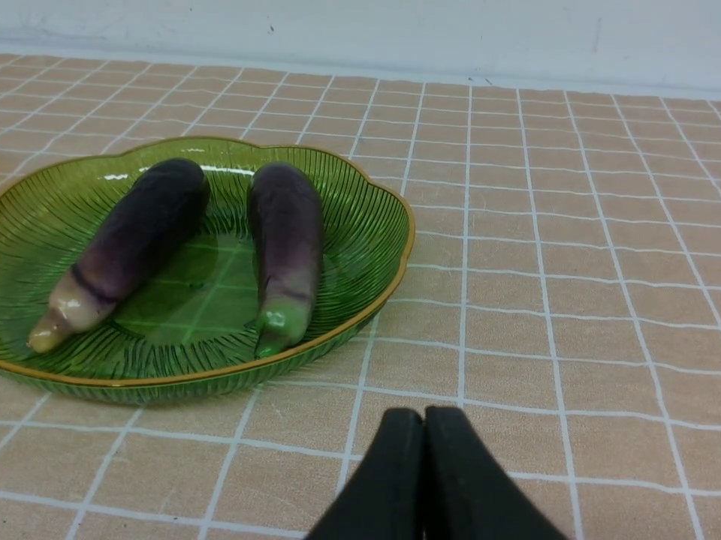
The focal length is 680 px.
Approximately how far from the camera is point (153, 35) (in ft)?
2.493

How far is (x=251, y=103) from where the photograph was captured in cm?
68.0

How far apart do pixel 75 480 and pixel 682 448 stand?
0.262 m

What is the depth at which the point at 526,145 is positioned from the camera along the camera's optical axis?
58.9cm

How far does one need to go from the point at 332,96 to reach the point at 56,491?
0.500 metres

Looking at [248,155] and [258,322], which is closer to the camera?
[258,322]

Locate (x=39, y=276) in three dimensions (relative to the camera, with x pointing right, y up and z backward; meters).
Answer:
(-0.181, -0.004, -0.399)

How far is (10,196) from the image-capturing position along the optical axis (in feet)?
1.369

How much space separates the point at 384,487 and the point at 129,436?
246 millimetres

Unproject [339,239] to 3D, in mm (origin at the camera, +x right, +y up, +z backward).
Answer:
(-13, 19, -427)

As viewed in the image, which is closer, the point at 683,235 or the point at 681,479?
the point at 681,479

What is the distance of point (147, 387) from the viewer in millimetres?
296

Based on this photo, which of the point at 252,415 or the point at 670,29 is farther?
the point at 670,29

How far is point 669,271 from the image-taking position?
422mm

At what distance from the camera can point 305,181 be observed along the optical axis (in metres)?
0.429

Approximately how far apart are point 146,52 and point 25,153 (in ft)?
0.809

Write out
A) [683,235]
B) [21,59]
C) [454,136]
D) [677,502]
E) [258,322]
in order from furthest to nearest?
1. [21,59]
2. [454,136]
3. [683,235]
4. [258,322]
5. [677,502]

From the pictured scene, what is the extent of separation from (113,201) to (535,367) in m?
0.288

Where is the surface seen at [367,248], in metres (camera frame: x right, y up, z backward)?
(0.004, 0.013, -0.410)

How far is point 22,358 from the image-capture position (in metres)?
0.338

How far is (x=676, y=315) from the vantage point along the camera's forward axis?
0.385 meters

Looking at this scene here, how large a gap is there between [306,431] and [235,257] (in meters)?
0.154

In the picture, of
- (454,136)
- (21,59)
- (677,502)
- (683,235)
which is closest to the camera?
(677,502)
